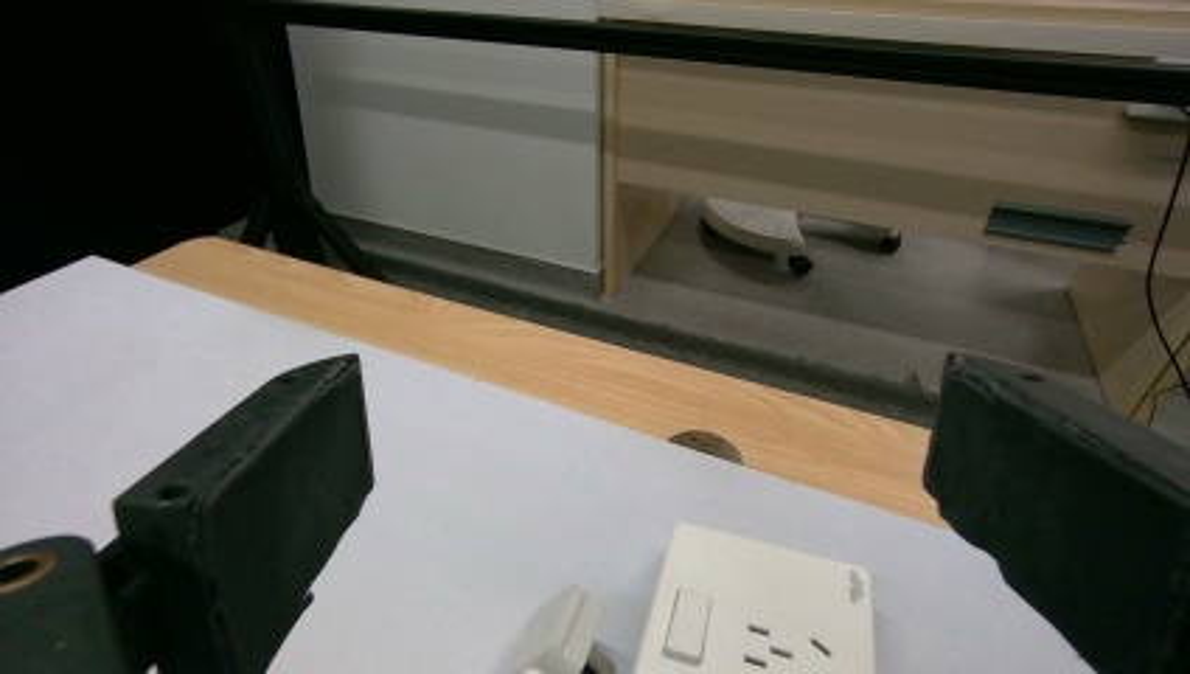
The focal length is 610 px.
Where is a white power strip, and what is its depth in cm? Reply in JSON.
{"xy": [761, 608], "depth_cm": 24.3}
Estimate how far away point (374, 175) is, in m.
1.71
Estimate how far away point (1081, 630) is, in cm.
6.9
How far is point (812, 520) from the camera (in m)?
0.31
